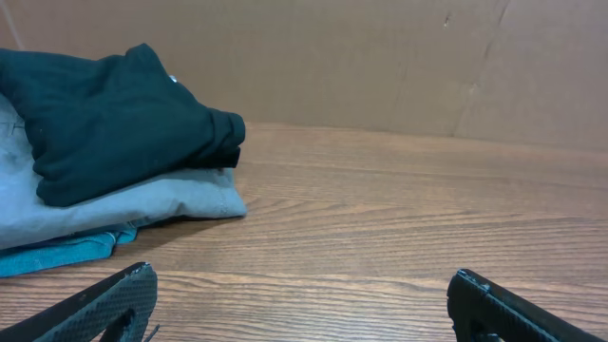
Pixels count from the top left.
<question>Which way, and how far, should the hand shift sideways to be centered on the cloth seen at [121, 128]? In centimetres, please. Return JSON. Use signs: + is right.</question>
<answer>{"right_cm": -16.8}</answer>
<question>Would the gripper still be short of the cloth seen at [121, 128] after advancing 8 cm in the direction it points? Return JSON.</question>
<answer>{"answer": true}</answer>
